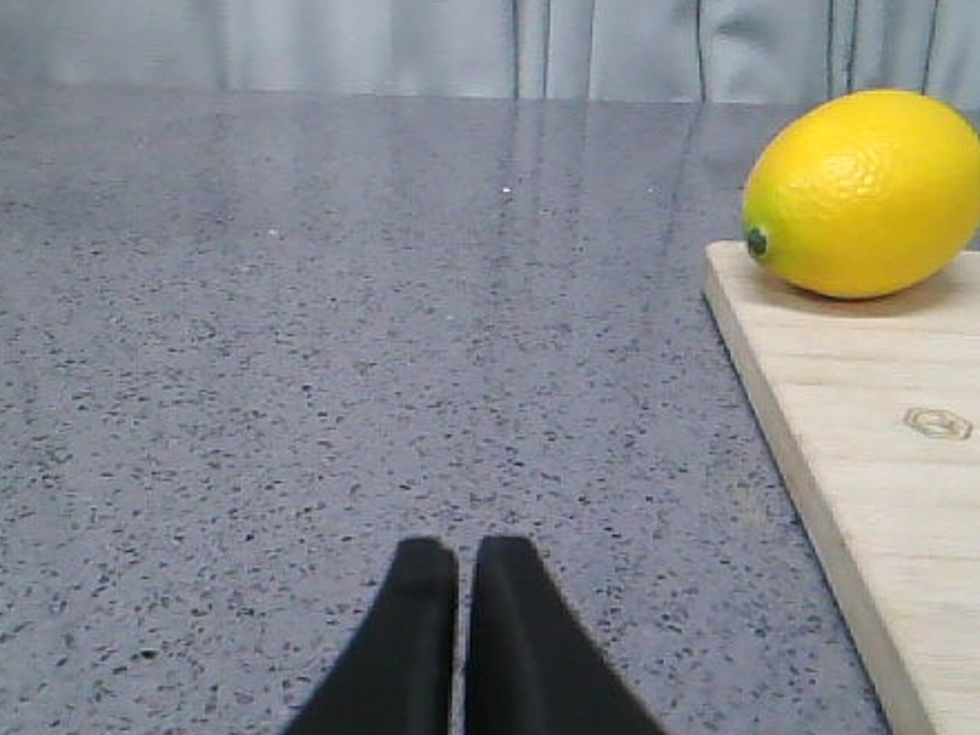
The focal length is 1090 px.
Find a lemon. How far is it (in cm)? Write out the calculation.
Location: (869, 192)
Endpoints: (866, 92), (866, 297)
Size in the image = 297 - 92 = 205 px
True size ≈ 6.9 cm
Depth = focal length · true size / size in the image = 1090 · 6.9 / 205 = 36.7 cm
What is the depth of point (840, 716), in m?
0.226
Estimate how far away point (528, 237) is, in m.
0.488
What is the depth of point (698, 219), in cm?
51.7
